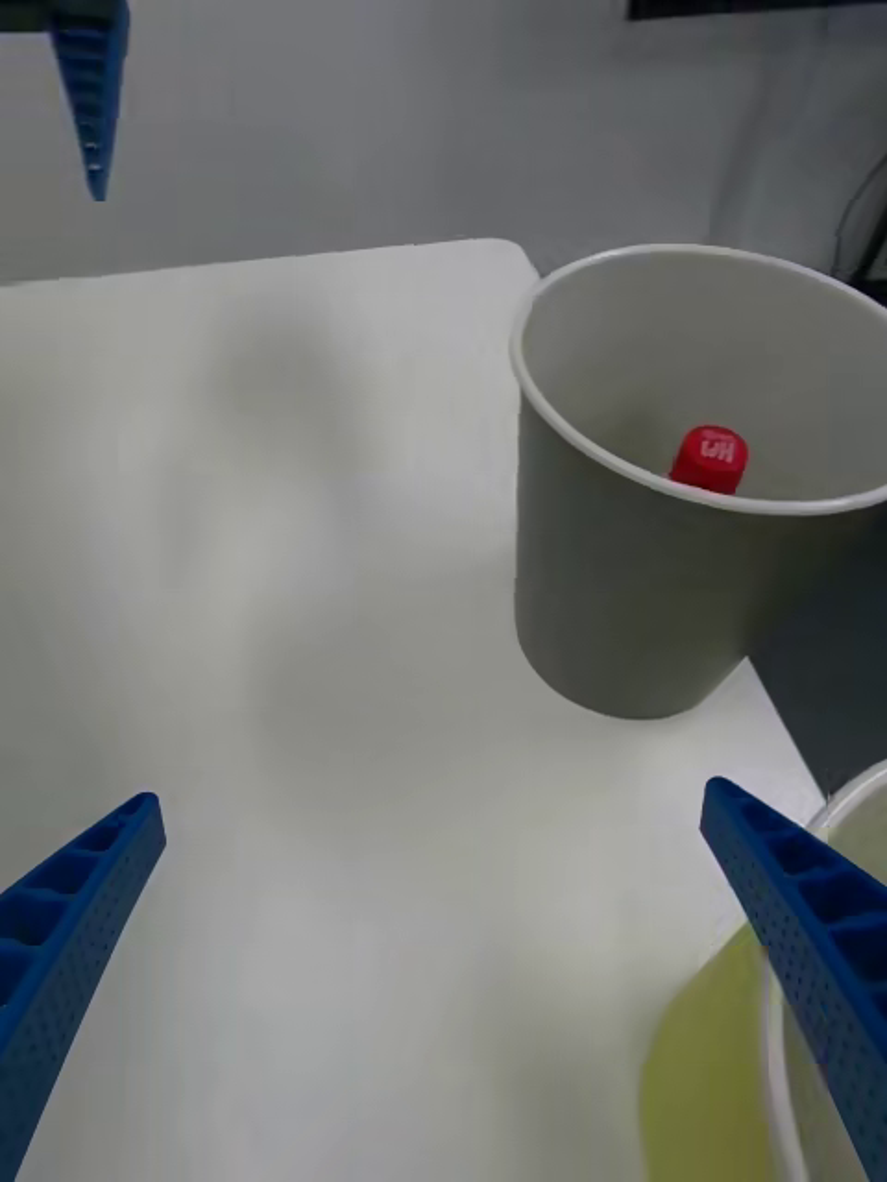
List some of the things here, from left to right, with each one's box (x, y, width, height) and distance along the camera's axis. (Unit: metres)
gray bucket: [510, 246, 377, 472]; 0.359 m
red bottle cap: [669, 425, 79, 70]; 0.325 m

